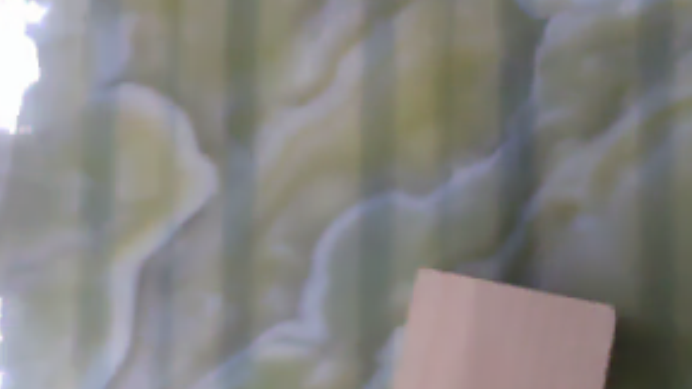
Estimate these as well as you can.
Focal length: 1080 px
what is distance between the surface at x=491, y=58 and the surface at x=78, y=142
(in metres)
0.121 metres
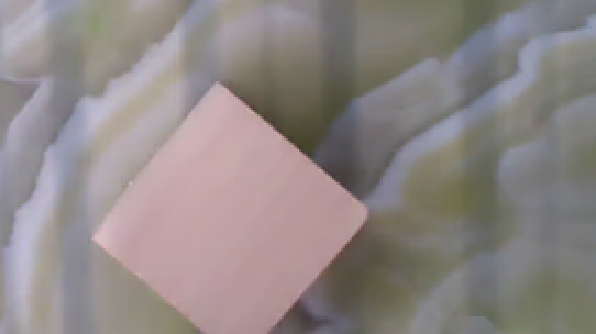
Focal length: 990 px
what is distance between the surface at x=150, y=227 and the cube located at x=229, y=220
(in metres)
0.020 metres
